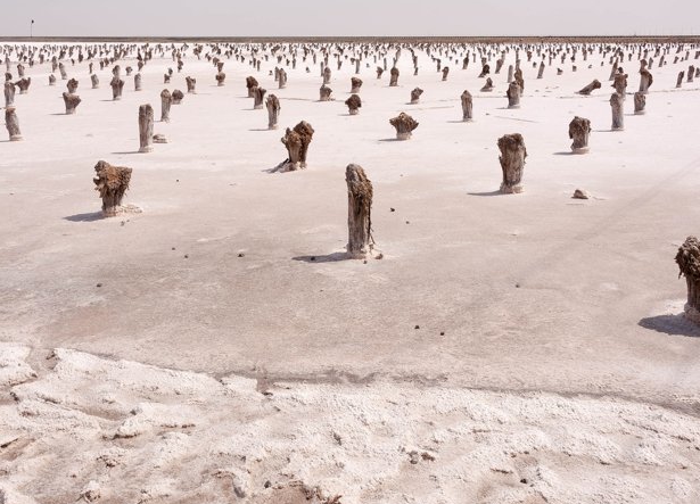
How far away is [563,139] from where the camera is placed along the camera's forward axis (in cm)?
1931

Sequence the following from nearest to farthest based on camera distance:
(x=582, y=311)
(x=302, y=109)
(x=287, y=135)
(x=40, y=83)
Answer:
(x=582, y=311) → (x=287, y=135) → (x=302, y=109) → (x=40, y=83)

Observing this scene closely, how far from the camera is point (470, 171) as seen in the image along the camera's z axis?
49.4ft

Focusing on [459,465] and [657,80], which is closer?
[459,465]

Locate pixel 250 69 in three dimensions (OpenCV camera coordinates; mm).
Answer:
(-6844, -12580, 49918)

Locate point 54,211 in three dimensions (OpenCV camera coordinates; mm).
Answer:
(-4982, -691, 11985)

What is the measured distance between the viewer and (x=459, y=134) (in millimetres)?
20492

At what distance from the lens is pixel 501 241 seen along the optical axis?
980cm

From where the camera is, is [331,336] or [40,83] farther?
[40,83]

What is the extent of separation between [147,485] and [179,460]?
1.09 feet

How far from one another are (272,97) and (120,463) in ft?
60.8

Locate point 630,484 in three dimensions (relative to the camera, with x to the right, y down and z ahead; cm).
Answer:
(171, 142, 456)

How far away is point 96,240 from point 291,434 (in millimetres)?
6133

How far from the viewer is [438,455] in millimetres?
4841

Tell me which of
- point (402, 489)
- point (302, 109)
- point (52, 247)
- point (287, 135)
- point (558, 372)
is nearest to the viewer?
point (402, 489)

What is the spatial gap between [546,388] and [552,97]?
92.4ft

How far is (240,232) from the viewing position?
10.4 metres

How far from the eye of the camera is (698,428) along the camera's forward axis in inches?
204

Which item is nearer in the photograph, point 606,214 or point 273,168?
point 606,214

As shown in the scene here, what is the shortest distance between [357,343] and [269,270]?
237 centimetres

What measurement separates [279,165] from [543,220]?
651 centimetres

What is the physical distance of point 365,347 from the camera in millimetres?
6530

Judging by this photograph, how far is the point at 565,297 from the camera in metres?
7.68
